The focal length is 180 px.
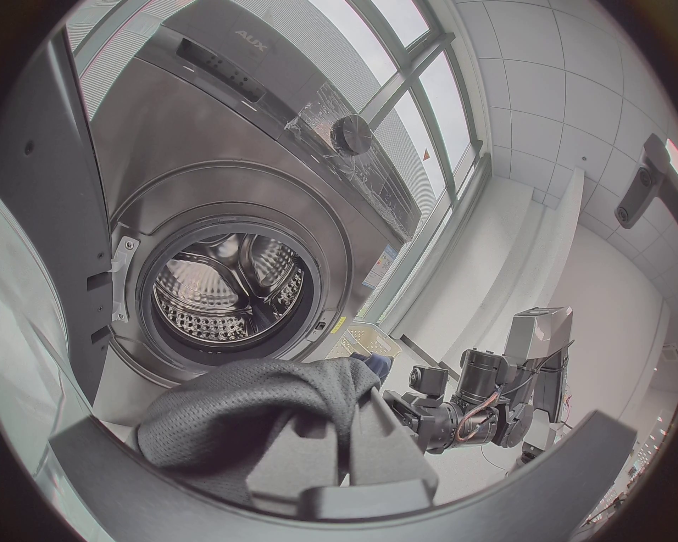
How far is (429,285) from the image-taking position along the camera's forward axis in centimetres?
221.0

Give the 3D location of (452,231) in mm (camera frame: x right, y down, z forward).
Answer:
(1408, -492, 2036)

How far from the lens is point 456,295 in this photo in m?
2.04

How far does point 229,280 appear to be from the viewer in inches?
21.15

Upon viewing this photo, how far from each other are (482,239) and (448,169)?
3.271 feet

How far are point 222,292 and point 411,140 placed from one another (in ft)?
5.34

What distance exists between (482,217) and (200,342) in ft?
9.53

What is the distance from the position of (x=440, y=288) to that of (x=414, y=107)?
6.440 ft

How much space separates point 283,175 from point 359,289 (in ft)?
0.99

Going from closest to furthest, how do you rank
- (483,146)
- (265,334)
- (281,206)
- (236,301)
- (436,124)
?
(281,206) < (265,334) < (236,301) < (436,124) < (483,146)

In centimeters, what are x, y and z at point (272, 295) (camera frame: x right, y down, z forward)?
(-24.8, 9.1, 66.1)

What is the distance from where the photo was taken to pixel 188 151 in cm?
14.3

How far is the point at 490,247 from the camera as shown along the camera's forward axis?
6.305 ft

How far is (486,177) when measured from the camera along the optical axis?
6.656ft

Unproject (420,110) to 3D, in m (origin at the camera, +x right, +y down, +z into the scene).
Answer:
(0.631, -1.250, 1.072)

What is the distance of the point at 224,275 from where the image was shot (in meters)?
0.52

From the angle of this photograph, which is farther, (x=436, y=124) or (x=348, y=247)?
(x=436, y=124)

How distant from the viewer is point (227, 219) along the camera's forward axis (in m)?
0.21

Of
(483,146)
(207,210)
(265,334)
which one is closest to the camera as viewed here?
(207,210)

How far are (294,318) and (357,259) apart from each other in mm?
200

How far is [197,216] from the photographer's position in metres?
0.19

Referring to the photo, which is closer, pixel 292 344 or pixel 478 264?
pixel 292 344
